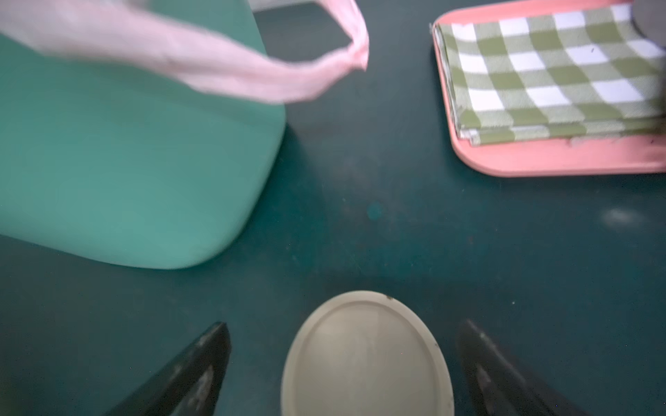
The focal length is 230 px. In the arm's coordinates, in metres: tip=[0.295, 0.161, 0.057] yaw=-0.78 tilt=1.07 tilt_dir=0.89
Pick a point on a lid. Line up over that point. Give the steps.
Lid: at (366, 364)
Going straight down, the gripper lands at: (353, 343)
Offset right in the image ≈ 0.006 m
Offset up in the image ≈ -0.009 m
Image right, in the arm's axes = (cos(yaw), sin(yaw)) = (cos(-0.78), sin(-0.78)) = (0.711, -0.703)
Image up, in the arm's axes = (-sin(yaw), cos(yaw)) = (0.703, 0.711)
Move = offset right × image right + offset up × image up = 0.006 × (0.711, -0.703) + (-0.009) × (0.703, 0.711) = (-0.002, -0.011) m
Target = tip + move = (0.295, 0.161) + (-0.002, -0.011) = (0.293, 0.150) m
Length of the move = √((-0.002)² + (-0.011)²) = 0.011 m
Lined up already (within 0.02 m)? 0.011 < 0.02, so yes
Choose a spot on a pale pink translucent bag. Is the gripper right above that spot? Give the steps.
Pale pink translucent bag: at (114, 31)
Going straight down, the gripper lands at: (353, 343)
Offset right in the image ≈ -0.059 m
Offset up in the image ≈ 0.071 m
Image right, in the arm's axes = (cos(yaw), sin(yaw)) = (cos(-0.78), sin(-0.78)) = (0.711, -0.703)
Image up, in the arm's axes = (-sin(yaw), cos(yaw)) = (0.703, 0.711)
Move = offset right × image right + offset up × image up = -0.059 × (0.711, -0.703) + 0.071 × (0.703, 0.711) = (0.008, 0.092) m
Target = tip + move = (0.295, 0.161) + (0.008, 0.092) = (0.303, 0.253) m
Length of the move = √(0.008² + 0.092²) = 0.092 m
Lined up (within 0.02 m)? 0.092 ≥ 0.02, so no
